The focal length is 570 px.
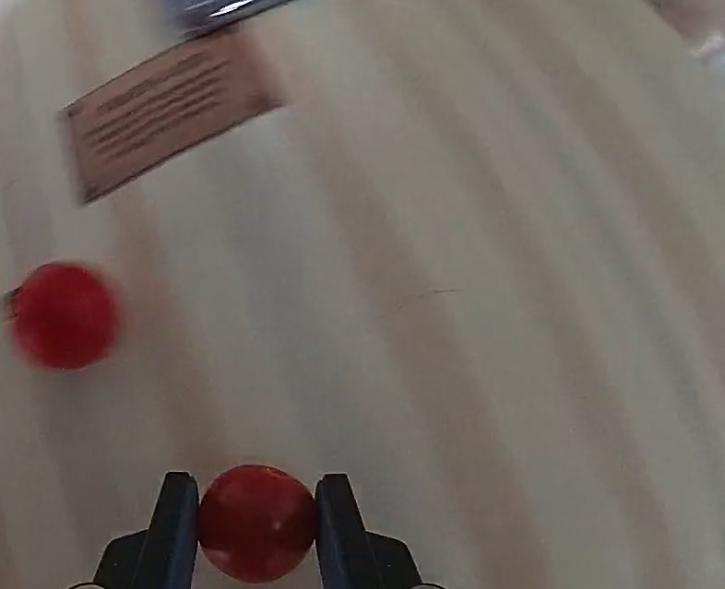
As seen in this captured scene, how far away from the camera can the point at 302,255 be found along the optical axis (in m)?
0.16

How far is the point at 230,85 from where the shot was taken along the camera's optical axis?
0.18 m

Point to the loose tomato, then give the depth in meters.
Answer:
[63,316], 0.136 meters

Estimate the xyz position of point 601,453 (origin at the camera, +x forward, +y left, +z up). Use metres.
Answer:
(0.132, -0.062, -0.038)

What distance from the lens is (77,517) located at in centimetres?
13.9

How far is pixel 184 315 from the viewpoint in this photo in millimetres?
154

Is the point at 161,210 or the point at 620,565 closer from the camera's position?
the point at 620,565

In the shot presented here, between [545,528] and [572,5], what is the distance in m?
0.17

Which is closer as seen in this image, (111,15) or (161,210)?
(161,210)

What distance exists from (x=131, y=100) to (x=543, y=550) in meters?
0.19

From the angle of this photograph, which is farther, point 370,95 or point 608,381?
point 370,95

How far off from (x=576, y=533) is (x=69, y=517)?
139 mm

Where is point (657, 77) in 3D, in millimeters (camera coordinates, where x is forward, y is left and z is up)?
(163, -101, 72)

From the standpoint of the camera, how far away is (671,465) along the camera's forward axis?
0.13m

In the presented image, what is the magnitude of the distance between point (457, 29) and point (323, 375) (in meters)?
0.12

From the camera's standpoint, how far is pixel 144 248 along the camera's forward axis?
0.532 ft

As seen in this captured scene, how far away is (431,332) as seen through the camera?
0.478 feet

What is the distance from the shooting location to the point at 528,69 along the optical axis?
0.548 ft
